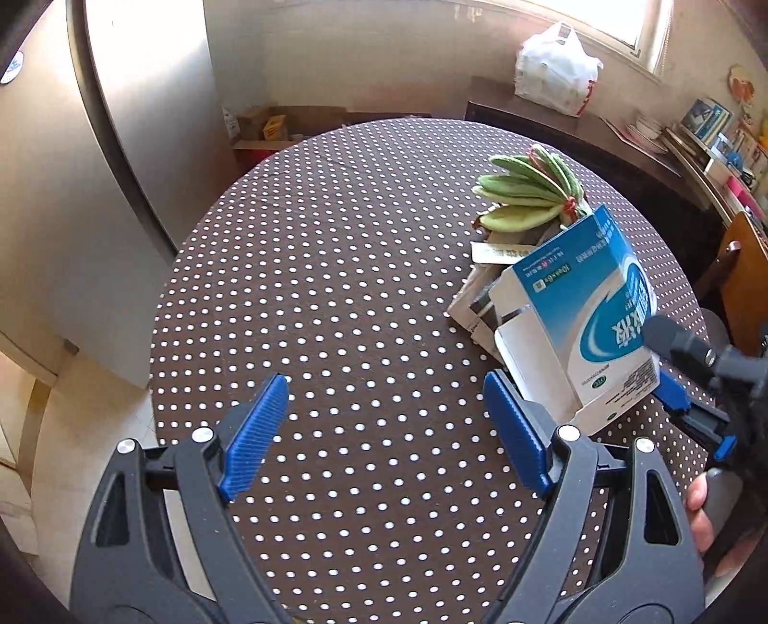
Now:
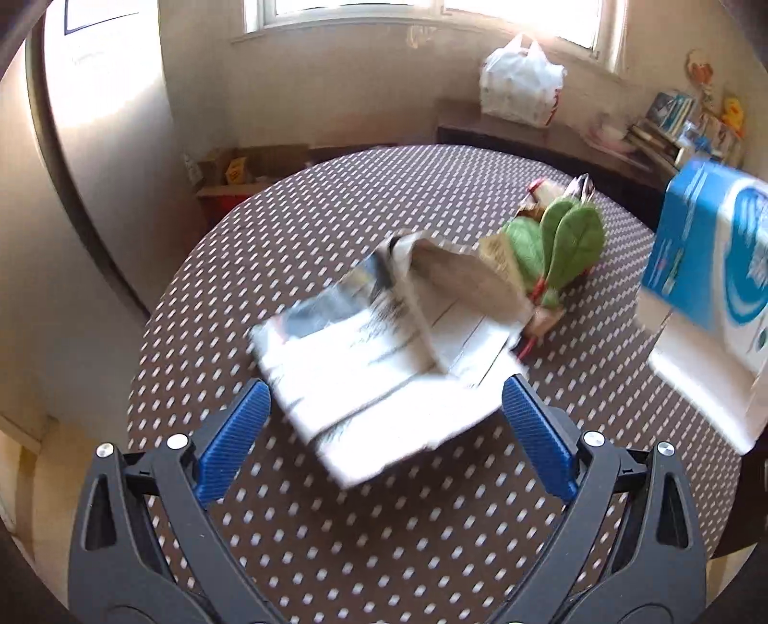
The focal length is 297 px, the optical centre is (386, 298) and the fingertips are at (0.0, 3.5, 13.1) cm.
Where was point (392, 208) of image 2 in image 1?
[414, 177]
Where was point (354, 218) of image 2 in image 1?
[375, 183]
